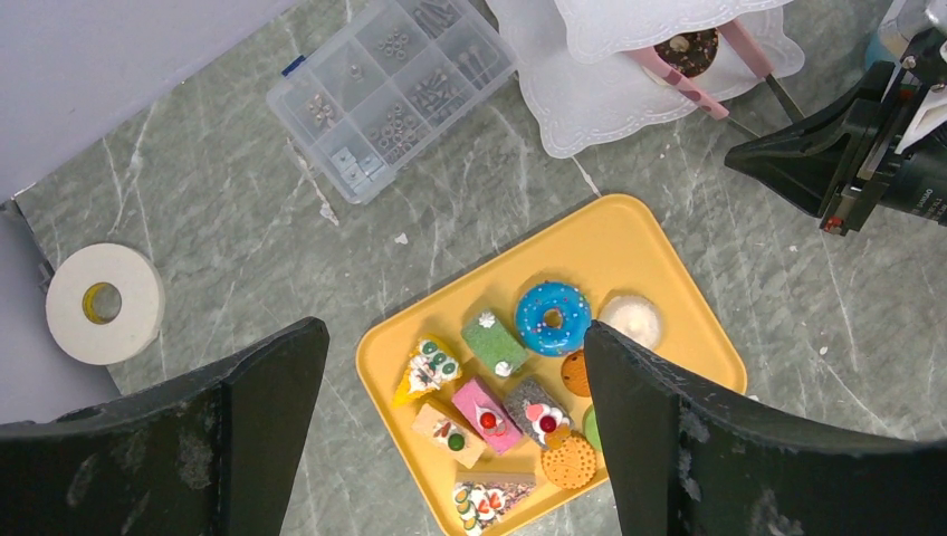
to line up with the gripper, the blue donut at (554, 296) should go in the frame to the left.
Looking at the image, the white round pastry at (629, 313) is positioned relative to the chocolate donut at (688, 50) in this vertical direction: down.
From the camera's view, the hand is located, with respect to the chocolate donut at (688, 50), on the left.
